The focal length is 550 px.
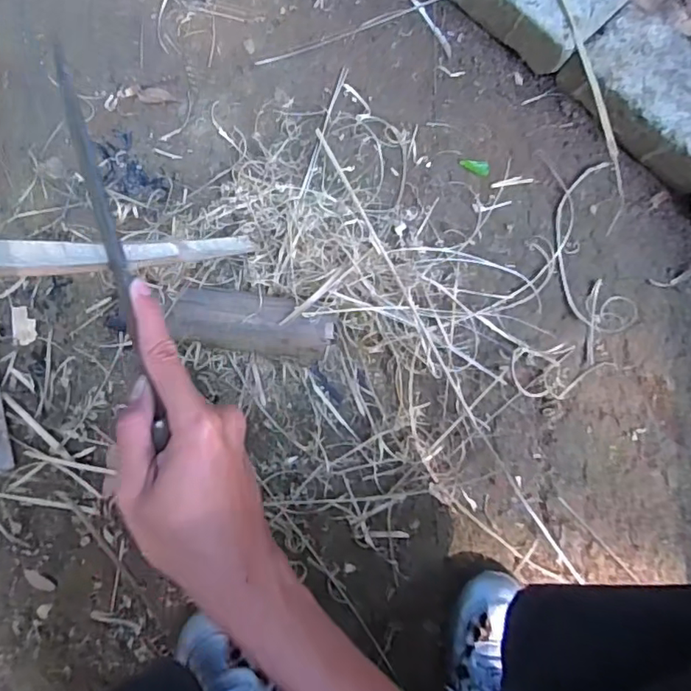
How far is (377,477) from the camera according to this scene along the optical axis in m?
0.633

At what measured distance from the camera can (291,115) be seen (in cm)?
64.3

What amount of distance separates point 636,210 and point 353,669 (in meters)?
0.599

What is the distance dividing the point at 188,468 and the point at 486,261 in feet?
1.508

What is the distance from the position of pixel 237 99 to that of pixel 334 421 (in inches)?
15.89

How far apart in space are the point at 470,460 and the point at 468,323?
0.490 feet

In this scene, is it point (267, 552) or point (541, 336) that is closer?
point (267, 552)

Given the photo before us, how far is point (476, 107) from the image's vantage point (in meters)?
0.665

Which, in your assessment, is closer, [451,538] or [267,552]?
[267,552]

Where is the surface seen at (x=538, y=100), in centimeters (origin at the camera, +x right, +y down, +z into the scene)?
(23.3, -30.6, 66.4)

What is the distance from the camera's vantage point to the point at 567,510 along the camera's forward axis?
66.4cm

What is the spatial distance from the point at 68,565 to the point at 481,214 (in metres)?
0.600

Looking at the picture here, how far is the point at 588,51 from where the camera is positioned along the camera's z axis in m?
0.604

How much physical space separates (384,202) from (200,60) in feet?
0.977

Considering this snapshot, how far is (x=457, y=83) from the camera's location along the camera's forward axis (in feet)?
2.174

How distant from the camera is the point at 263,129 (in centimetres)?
63.7

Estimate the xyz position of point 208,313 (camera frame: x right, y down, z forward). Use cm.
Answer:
(-15.2, -4.0, 58.5)

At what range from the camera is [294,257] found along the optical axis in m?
0.615

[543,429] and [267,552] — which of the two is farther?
[543,429]

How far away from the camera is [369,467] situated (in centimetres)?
63.2

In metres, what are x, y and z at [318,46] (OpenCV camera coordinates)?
(-0.036, -0.385, 0.651)
